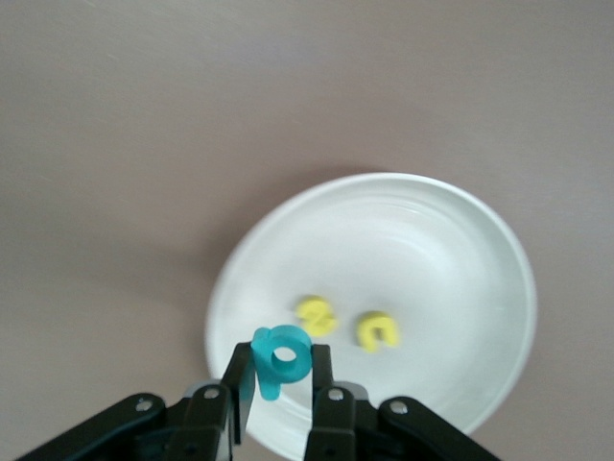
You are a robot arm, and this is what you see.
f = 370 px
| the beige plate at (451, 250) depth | 9.2 inches |
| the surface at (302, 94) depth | 8.2 inches |
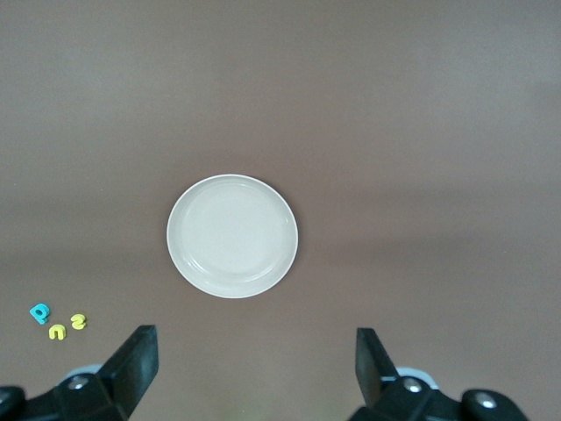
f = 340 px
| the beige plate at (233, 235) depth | 21.0 inches |
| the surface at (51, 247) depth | 21.4 inches |
